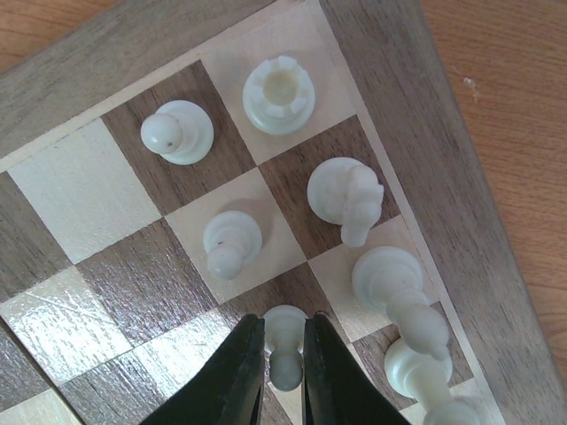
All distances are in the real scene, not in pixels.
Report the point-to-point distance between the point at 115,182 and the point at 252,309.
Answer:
approx. 0.053 m
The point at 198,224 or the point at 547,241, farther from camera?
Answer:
the point at 547,241
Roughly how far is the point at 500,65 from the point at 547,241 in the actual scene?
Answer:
approx. 0.067 m
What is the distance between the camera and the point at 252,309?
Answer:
approx. 0.103 m
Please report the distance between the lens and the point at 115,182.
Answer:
approx. 0.094 m
